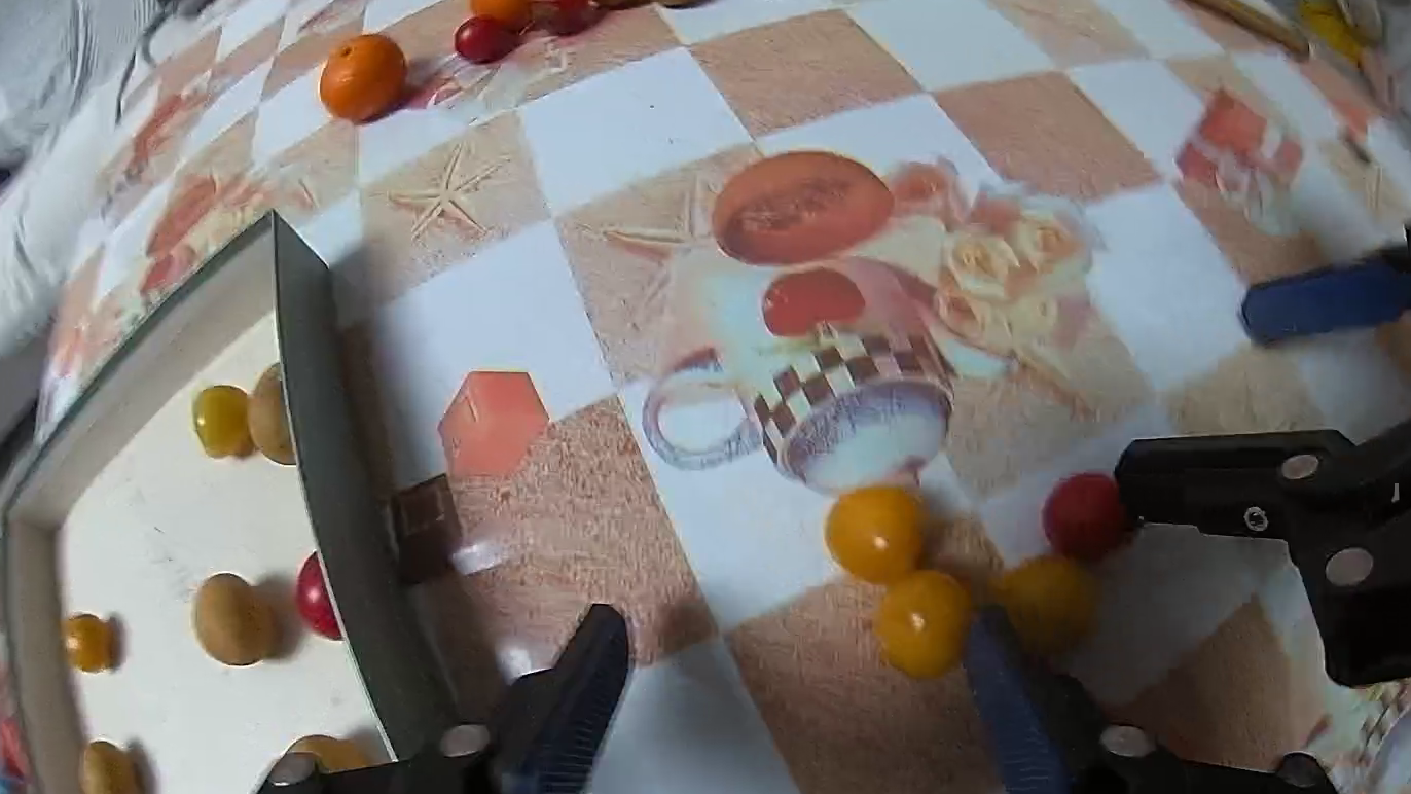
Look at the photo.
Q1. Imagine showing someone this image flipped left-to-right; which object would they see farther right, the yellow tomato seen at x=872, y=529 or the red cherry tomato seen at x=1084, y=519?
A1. The yellow tomato.

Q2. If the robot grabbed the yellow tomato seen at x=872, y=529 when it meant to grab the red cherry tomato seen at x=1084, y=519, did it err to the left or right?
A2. Left.

